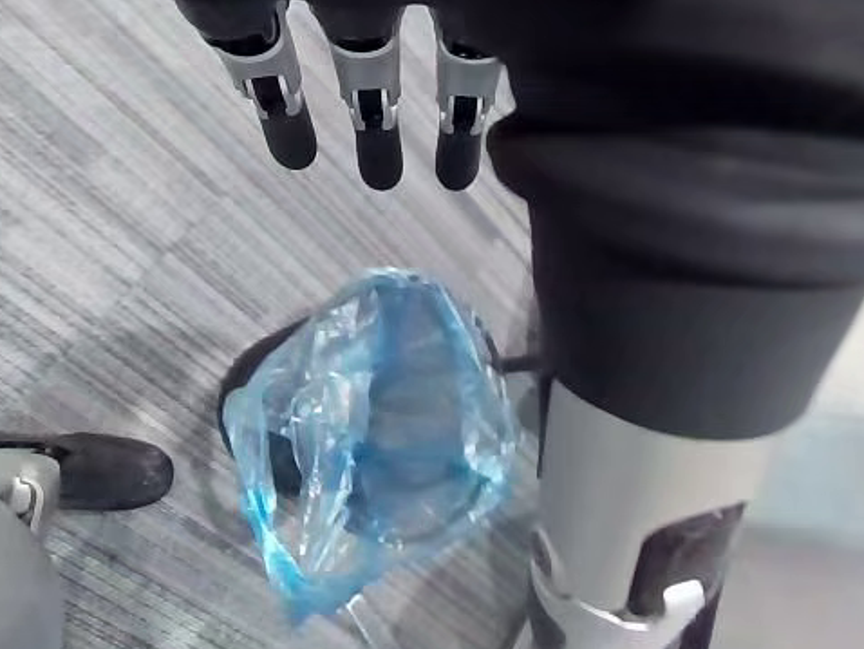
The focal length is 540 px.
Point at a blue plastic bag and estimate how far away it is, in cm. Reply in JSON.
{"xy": [425, 447], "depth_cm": 53.6}
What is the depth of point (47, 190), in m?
0.528
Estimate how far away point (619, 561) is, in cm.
8.0
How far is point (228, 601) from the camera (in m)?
0.568
